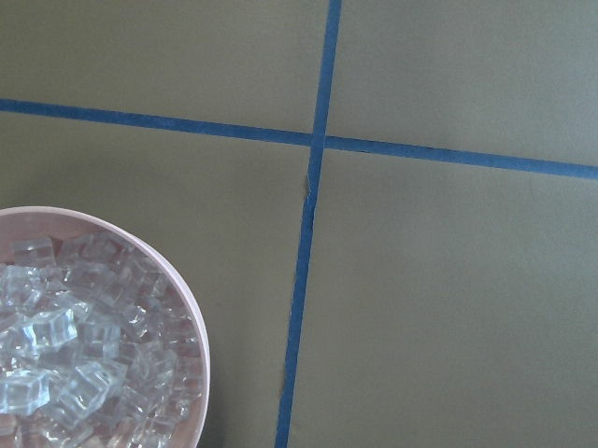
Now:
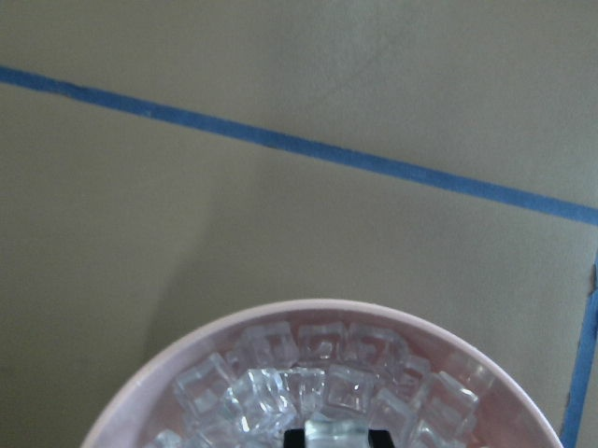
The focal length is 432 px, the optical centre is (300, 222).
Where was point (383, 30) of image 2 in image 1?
[129, 16]
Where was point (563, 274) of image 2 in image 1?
[283, 185]
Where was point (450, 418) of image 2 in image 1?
[157, 286]
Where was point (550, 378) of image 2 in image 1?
[280, 263]
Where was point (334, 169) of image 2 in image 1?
[103, 127]
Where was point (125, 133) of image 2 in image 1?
out of view
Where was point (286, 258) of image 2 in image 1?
[76, 198]
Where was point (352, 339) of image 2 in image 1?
[93, 242]
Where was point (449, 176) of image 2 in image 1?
[191, 122]
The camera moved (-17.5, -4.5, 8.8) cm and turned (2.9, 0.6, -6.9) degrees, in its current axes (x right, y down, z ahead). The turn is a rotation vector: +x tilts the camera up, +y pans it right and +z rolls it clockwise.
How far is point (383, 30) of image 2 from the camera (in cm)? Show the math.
In image 1: (129, 16)
Lens distortion: small
Corrected for the turn = (129, 16) rotated by (-2.9, -0.6, 6.9) degrees = (152, 23)
Parallax in x = 152 − 383 = -231 px
Pixels from centre = 152 − 300 = -148 px
Depth = (focal length × move right − pixels from centre × move ahead) / parallax = (432 × (-17.5) − (-148) × 8.8) / (-231) = (-7560 − (-1302.4)) / (-231) = -6257.6 / (-231) = 27.1 cm
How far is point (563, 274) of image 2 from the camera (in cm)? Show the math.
In image 1: (283, 185)
Lens distortion: small
Corrected for the turn = (283, 185) rotated by (-2.9, -0.6, 6.9) degrees = (282, 205)
Parallax in x = 282 − 563 = -281 px
Pixels from centre = 282 − 300 = -18 px
Depth = (focal length × move right − pixels from centre × move ahead) / parallax = (432 × (-17.5) − (-18) × 8.8) / (-281) = (-7560 − (-158.4)) / (-281) = -7401.6 / (-281) = 26.3 cm
